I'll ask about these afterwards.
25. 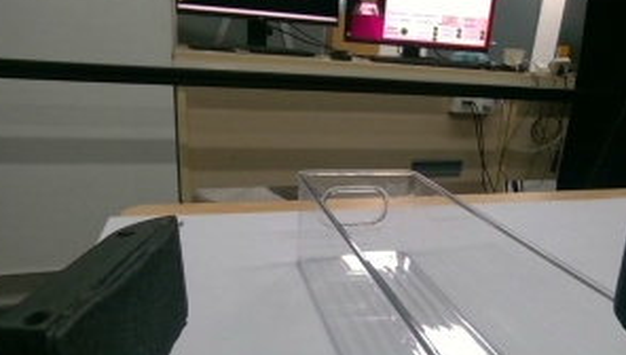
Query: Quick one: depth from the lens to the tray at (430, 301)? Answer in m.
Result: 0.31
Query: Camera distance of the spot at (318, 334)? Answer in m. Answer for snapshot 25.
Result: 0.28
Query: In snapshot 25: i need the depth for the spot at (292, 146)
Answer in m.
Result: 1.58
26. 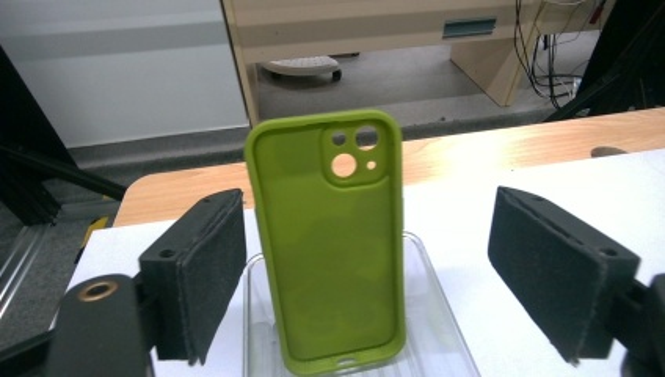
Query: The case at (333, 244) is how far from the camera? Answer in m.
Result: 0.19
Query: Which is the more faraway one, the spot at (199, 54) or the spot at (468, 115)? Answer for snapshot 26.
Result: spot at (468, 115)
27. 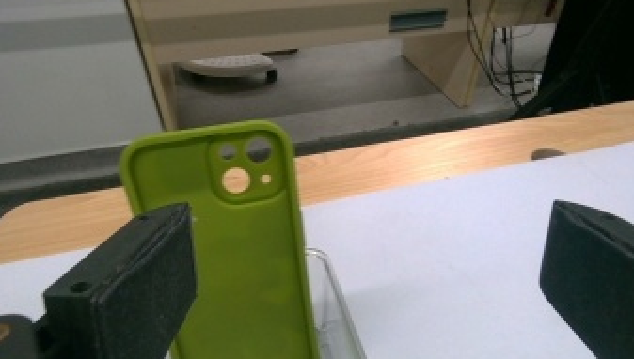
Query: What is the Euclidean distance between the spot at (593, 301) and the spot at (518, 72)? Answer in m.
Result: 1.97
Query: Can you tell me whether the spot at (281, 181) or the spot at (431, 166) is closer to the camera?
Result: spot at (281, 181)
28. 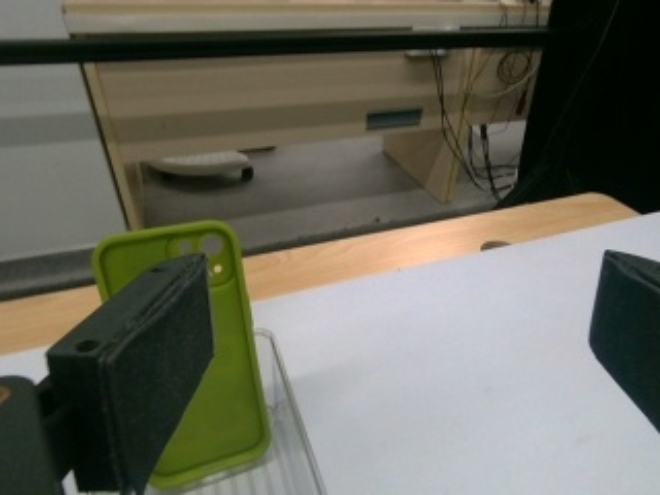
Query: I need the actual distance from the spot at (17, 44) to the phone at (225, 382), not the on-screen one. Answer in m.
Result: 0.89
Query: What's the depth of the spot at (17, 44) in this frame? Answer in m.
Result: 0.84
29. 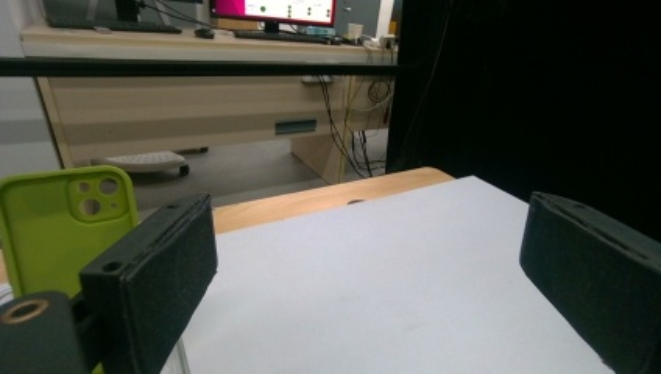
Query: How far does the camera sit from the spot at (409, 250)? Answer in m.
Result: 0.42
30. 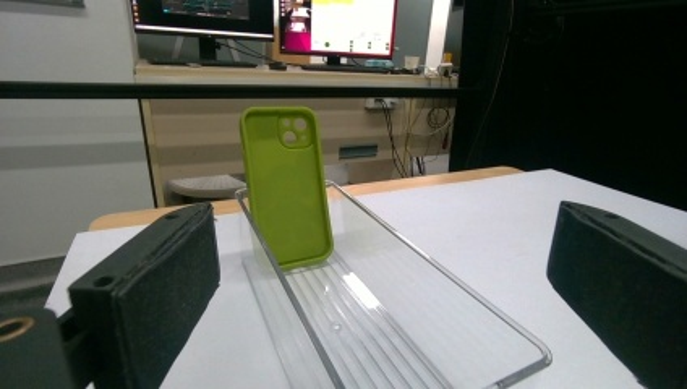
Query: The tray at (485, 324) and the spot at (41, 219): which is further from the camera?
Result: spot at (41, 219)
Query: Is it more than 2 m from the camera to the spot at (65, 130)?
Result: no
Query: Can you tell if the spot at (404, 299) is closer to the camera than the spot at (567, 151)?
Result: yes
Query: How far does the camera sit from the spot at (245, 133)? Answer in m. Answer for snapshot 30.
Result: 0.32
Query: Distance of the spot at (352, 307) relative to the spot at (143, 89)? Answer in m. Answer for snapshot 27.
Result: 1.23
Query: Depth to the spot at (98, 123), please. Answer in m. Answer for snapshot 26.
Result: 1.31
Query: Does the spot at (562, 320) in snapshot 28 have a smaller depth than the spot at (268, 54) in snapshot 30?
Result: yes
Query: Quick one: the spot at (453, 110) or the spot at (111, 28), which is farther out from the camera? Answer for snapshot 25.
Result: spot at (453, 110)
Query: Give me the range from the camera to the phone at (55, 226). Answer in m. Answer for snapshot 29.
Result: 0.23
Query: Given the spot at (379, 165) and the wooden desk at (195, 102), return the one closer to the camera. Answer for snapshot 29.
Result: wooden desk at (195, 102)
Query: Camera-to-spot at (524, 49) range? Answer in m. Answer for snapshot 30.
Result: 1.46
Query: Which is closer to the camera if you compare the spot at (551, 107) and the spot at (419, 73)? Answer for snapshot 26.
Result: spot at (551, 107)
